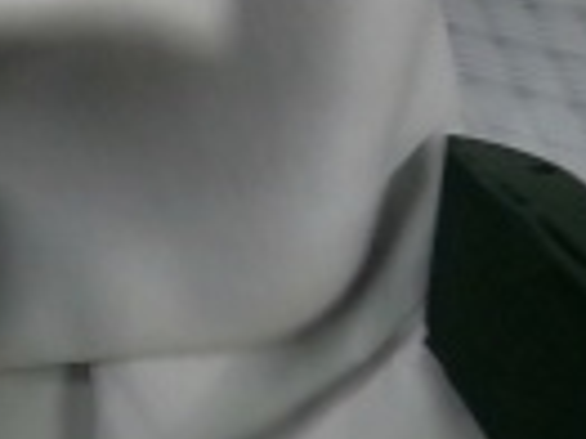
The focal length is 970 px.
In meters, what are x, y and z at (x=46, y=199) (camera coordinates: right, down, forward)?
(-0.025, -0.002, 0.097)

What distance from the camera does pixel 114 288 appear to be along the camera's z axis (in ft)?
0.330

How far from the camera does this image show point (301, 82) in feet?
0.310

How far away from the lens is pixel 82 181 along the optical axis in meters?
0.096

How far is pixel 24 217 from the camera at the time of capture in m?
0.097

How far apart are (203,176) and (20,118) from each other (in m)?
0.019

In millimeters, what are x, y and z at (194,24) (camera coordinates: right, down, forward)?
(-9, -17, 84)

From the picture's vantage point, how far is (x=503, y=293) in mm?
89

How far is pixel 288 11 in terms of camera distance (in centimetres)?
9.2

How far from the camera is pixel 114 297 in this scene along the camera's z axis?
101 mm

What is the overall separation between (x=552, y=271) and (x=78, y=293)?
4.6 cm

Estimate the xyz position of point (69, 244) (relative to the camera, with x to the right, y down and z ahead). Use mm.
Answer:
(-23, 3, 99)

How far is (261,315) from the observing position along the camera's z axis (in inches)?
3.97

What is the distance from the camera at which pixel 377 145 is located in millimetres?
100
